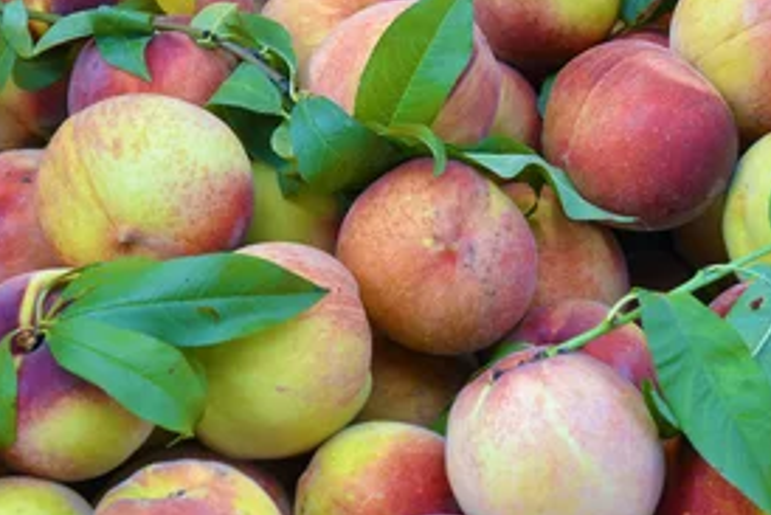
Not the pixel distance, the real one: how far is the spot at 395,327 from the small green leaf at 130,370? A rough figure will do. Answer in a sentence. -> It comes to 118 millimetres.
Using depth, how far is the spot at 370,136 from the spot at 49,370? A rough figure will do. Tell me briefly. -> Just about 147 millimetres.
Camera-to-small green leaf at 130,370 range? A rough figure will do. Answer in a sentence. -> I'd estimate 843 millimetres.
